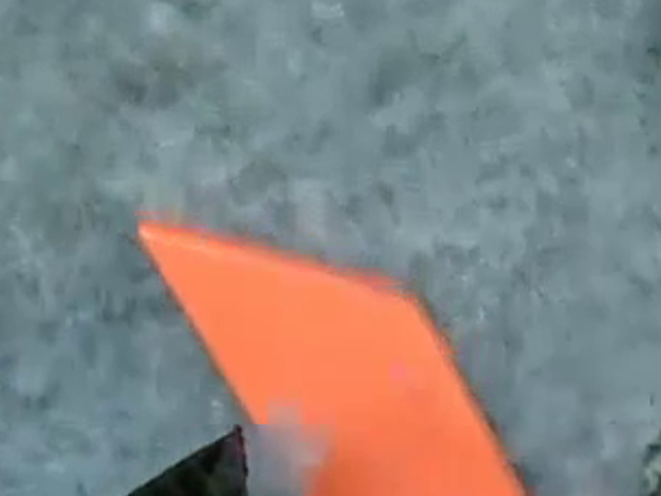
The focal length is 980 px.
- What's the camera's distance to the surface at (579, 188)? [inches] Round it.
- That's 5 in.
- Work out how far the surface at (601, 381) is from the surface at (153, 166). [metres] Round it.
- The distance is about 0.06 m.
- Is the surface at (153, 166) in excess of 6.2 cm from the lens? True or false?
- true
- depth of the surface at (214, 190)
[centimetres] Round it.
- I'd estimate 13 cm.
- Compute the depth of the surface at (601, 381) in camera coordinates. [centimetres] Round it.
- The surface at (601, 381) sits about 13 cm away.
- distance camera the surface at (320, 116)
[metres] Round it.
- Its depth is about 0.12 m.
